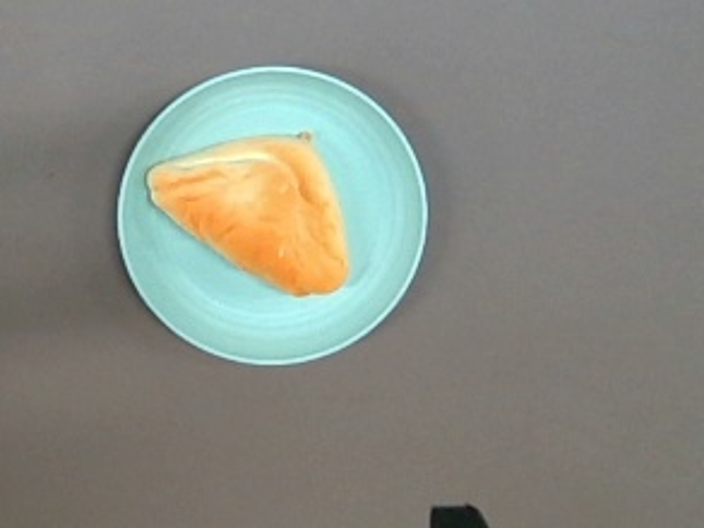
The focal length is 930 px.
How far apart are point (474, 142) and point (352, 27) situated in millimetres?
112

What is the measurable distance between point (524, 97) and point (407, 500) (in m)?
0.301

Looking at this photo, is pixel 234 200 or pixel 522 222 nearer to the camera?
pixel 234 200

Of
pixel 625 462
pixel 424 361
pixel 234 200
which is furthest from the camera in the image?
pixel 625 462

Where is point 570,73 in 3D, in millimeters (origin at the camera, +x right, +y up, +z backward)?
(141, 126, -621)

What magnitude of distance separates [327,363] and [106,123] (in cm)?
22.6

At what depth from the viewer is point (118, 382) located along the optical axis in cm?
64.4

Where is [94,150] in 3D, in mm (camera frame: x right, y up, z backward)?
(-170, 75, -593)

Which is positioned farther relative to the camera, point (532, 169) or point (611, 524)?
point (611, 524)

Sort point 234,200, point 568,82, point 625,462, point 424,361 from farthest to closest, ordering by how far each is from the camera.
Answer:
1. point 625,462
2. point 424,361
3. point 568,82
4. point 234,200

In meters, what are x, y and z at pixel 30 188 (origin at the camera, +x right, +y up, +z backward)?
(-0.215, 0.050, -0.595)

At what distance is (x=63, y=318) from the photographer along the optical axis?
2.051ft

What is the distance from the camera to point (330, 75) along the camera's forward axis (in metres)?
0.599

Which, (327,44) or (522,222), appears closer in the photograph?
(327,44)

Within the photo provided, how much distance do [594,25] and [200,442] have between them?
391 millimetres

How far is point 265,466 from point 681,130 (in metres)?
0.367

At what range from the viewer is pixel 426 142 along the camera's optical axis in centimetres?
62.2

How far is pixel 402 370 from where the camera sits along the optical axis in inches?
26.32

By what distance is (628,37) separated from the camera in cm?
61.8

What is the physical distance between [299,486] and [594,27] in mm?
377

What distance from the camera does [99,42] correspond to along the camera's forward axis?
1.880 feet

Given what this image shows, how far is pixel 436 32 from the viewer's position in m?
0.600

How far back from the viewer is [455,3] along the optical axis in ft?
1.957
